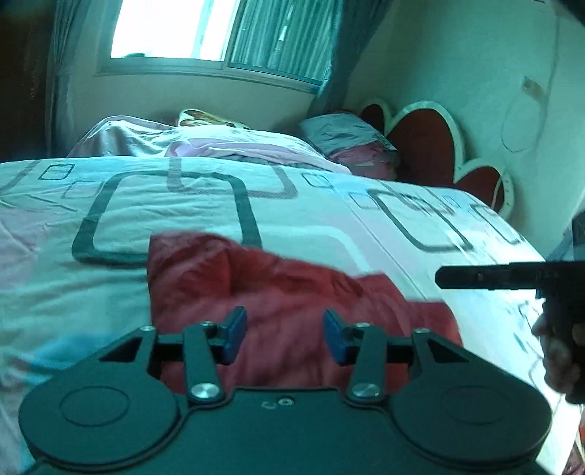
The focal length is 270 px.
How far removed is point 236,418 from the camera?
0.168 feet

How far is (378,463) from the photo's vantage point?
38mm

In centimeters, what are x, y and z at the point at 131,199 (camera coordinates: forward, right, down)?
(34.2, -23.2, -7.1)

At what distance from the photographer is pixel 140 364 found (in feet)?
0.214

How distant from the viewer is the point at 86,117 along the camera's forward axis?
1.122 m

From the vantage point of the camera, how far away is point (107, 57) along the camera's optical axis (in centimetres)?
100.0

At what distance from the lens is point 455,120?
128.9cm

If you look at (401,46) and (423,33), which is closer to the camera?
(423,33)

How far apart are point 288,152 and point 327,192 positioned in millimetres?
254

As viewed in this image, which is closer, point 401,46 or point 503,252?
point 503,252

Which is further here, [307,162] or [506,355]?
[307,162]

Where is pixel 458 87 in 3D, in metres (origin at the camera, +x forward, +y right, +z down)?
(1.210, 1.025, -0.980)

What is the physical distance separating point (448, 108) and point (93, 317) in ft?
6.105

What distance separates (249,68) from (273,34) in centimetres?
31.6

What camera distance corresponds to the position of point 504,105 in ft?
3.194

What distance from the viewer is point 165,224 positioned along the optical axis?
12.71 inches

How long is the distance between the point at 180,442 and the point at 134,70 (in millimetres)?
1779

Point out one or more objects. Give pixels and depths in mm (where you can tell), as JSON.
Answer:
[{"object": "crumpled red garment", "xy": [277, 285]}, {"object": "heart-shaped headboard", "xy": [431, 145], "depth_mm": 1413}, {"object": "window", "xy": [205, 33]}, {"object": "pink blanket", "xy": [219, 145], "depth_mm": 634}]
